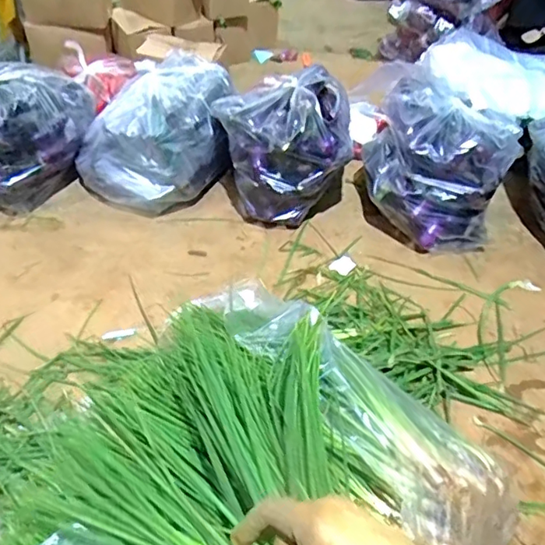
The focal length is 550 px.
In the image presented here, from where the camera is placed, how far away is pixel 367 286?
1.200m

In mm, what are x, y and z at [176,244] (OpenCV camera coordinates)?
(-226, -67, 1281)

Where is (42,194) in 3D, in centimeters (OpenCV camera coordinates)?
(-56.8, -19.3, 134.6)

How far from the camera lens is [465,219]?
126.1 centimetres

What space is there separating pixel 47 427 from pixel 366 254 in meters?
0.763

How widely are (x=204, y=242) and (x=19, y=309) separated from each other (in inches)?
16.63

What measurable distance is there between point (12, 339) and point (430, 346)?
81.1 centimetres

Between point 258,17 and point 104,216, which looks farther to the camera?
point 258,17

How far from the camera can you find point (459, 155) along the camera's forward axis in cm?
116.3

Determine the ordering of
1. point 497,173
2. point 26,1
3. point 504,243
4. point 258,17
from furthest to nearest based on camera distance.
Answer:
point 258,17 → point 26,1 → point 504,243 → point 497,173

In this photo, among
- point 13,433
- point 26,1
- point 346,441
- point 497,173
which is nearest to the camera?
point 346,441

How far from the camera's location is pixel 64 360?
39.85 inches

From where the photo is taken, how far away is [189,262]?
1231 mm

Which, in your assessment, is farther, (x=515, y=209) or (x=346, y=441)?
(x=515, y=209)

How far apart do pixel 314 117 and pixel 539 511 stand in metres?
0.866

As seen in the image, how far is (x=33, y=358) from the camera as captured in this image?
1.014 metres

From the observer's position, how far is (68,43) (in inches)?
67.31

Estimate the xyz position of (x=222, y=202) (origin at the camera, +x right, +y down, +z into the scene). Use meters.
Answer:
(-0.131, -0.184, 1.428)

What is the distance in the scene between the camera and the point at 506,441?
0.936 metres

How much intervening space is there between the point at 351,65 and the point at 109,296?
145.6cm

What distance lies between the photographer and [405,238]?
132.3 cm

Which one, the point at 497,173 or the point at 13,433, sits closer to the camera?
the point at 13,433

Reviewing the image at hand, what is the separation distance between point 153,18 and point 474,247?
133.3 centimetres
